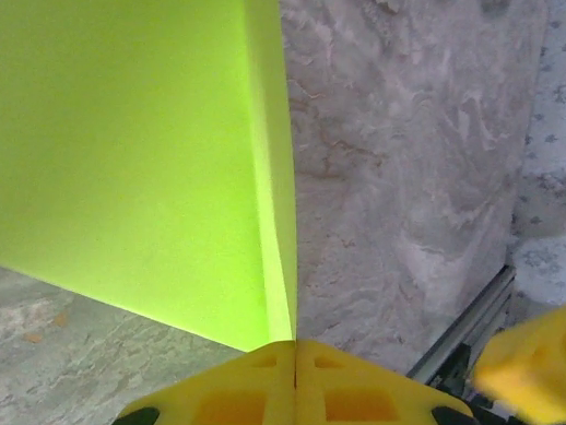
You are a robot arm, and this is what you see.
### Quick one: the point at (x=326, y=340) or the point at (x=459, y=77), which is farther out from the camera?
the point at (x=459, y=77)

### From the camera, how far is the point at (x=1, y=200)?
100 mm

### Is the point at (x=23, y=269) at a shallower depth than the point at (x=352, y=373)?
no

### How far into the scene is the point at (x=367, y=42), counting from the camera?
208 mm

